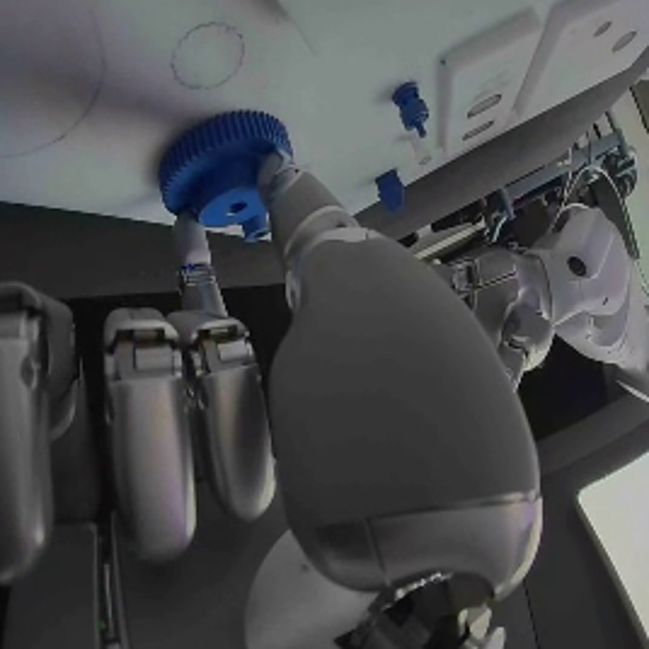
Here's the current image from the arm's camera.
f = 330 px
depth offset the surface at <514, 69> relative to the surface at <146, 85> (cm) = 6.4
further back: the surface at <434, 88> or the surface at <398, 23> = surface at <434, 88>
distance camera to the surface at <141, 248> (cm) = 18.9
range the surface at <514, 69> to the surface at <398, 23> (cm) = 9.2
foreground pick, the surface at <538, 209> vs the surface at <146, 20> = surface at <146, 20>
real distance the surface at <146, 20> to the surface at <538, 209> (cm) = 182.9
